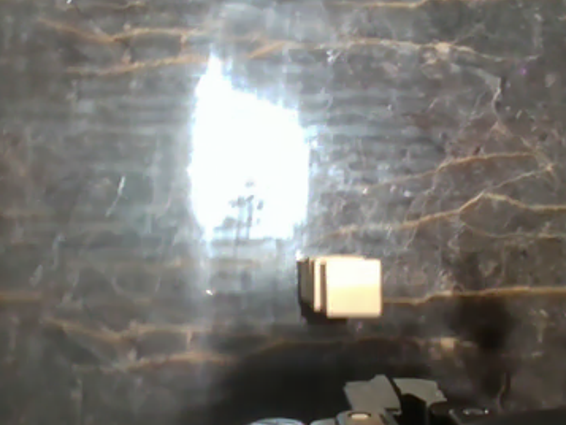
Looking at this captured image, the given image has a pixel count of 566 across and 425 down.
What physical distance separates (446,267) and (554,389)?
8.1cm

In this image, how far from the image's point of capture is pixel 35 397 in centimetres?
34.3

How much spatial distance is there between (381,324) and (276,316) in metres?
0.052

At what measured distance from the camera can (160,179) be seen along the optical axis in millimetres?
350

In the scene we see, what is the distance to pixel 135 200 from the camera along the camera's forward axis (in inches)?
13.73

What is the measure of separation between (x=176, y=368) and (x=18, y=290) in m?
0.085

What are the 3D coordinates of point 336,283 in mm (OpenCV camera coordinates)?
(20, 26, 264)

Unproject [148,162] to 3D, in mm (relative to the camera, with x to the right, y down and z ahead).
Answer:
(-66, -24, 350)

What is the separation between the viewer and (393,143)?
1.170 feet

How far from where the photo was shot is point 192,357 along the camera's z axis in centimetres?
34.7

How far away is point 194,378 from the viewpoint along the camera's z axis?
34.7cm

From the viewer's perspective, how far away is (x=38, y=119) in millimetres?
348

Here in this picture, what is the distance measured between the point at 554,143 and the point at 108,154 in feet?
0.720

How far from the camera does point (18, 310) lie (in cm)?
34.4

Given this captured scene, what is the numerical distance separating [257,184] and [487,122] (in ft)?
0.386

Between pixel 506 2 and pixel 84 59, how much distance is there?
20.9 cm

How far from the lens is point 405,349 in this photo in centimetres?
35.3

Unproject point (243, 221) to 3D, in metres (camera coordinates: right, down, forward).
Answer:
(-0.019, 0.004, 0.351)
